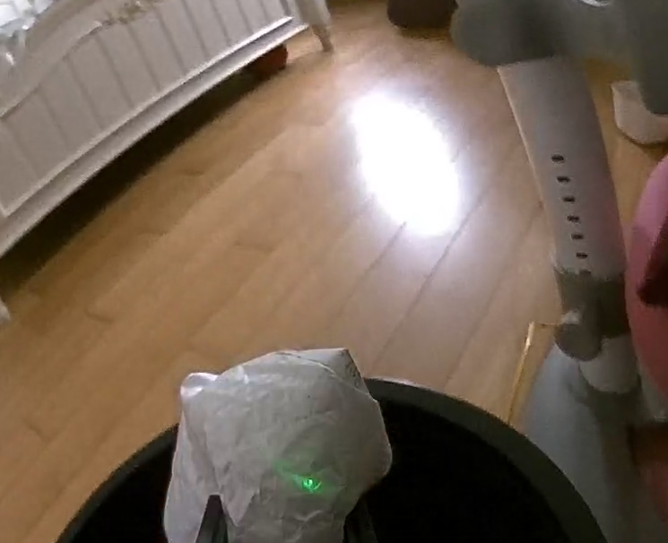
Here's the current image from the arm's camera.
Q1. Of point (481, 88) and the crumpled white tissue at pixel (281, 468), which has the smaller depth?
A1. crumpled white tissue at pixel (281, 468)

Q2. Looking at this photo, is point (355, 25) or point (272, 81) farther from where the picture was taken?
A2. point (355, 25)

Q3. depth of point (102, 353)
Use metres. Digits only.
A3. 1.09

Q4. Find the depth of point (610, 461). Use metres. Digits only.
A4. 0.51

Q5. Tell me how far it is between point (242, 81) and the crumpled white tissue at pixel (281, 468). Use metres. Digits only.
A5. 2.40

Q6. depth from camera for point (414, 18)
Use metres. Digits only.
A6. 2.32

